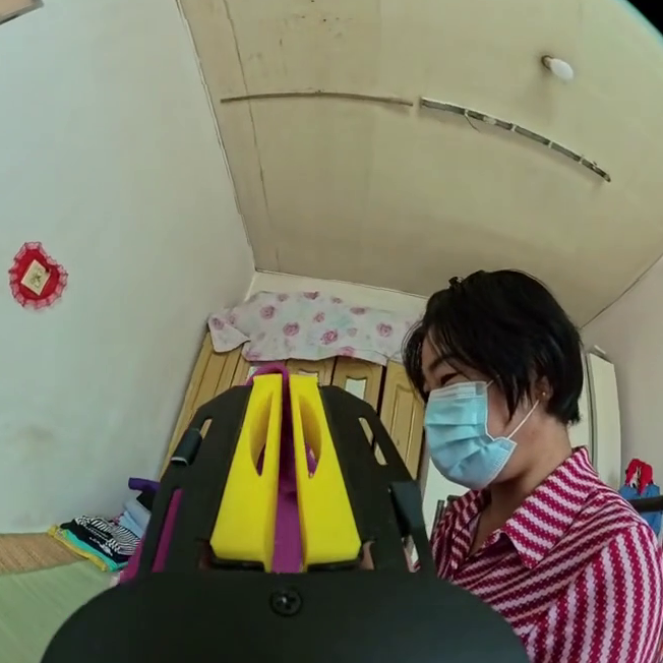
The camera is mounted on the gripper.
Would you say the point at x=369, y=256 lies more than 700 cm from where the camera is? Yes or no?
no
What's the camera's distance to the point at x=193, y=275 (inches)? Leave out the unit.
94.7
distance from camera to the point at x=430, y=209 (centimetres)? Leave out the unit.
270.2
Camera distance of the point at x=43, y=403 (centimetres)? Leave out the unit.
96.0
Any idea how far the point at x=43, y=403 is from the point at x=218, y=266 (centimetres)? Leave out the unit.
212.4
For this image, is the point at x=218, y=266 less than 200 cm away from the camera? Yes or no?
no
